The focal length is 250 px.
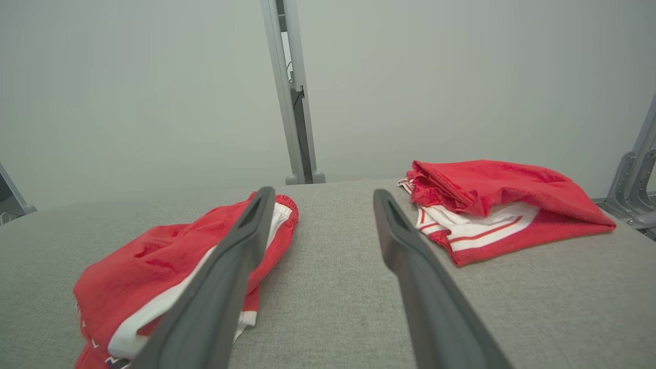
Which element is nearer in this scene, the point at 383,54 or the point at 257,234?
the point at 257,234

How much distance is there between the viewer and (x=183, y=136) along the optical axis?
29.71 inches

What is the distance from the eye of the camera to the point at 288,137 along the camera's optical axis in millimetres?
748

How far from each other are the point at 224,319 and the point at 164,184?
94.1cm

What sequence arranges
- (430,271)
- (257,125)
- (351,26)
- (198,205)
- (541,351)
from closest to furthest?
(430,271), (541,351), (198,205), (351,26), (257,125)

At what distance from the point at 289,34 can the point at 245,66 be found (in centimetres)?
14.2

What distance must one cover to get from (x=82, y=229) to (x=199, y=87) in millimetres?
477

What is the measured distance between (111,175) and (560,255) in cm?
114.2

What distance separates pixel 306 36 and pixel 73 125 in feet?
2.563

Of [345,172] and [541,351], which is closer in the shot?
[541,351]

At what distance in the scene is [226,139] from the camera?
0.753 m

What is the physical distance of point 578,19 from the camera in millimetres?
557

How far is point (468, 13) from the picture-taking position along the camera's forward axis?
1.889ft

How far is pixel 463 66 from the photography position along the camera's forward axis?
63.3 centimetres

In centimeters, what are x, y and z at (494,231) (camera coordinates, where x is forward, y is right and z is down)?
(25.6, 17.6, 3.0)

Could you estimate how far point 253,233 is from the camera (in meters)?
0.081

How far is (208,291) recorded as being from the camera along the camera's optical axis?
62mm

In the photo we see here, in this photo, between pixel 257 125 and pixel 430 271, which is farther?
pixel 257 125

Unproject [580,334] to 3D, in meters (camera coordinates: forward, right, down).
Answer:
(0.171, 0.187, 0.096)

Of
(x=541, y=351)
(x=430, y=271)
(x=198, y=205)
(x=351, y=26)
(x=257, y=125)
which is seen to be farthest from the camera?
(x=257, y=125)

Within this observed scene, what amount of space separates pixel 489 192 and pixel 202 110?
74.6 centimetres

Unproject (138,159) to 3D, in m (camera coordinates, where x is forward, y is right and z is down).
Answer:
(0.799, -0.613, -0.143)

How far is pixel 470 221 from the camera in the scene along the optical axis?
0.888 feet
